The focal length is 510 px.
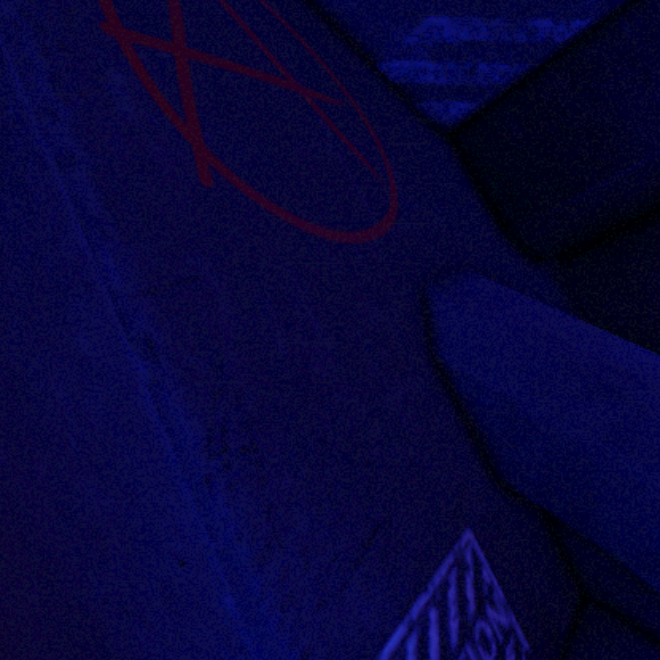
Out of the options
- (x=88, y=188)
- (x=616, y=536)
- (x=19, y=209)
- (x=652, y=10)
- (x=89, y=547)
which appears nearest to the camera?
(x=88, y=188)

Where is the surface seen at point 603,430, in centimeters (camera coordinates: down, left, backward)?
(40, -113, -221)

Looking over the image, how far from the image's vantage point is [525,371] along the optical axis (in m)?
2.39

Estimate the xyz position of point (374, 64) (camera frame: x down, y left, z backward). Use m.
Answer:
(-1.93, -0.32, -3.49)

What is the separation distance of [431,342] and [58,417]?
165cm

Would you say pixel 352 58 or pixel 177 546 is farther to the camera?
pixel 352 58

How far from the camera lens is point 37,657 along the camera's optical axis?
2.45 meters

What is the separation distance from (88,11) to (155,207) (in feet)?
2.75

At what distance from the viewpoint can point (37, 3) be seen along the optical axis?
1.58 m

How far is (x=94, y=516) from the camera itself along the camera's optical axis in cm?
179

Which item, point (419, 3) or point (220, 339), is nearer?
point (220, 339)

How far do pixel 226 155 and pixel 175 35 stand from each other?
61 centimetres

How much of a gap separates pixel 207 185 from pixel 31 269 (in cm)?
67

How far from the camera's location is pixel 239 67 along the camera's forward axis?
228 centimetres

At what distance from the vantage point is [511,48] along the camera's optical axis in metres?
3.32

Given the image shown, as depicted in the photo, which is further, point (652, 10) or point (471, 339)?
point (652, 10)

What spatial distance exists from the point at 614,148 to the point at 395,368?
2.44m

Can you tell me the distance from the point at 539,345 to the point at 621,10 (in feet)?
7.98

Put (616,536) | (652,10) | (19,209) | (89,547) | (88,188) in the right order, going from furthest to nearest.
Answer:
(652,10) > (616,536) > (89,547) > (19,209) > (88,188)

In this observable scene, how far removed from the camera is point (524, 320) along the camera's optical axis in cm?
269

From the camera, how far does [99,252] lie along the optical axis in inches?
56.9

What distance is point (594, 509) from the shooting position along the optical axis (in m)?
2.25

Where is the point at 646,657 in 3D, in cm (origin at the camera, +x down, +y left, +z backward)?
(138, -135, -240)
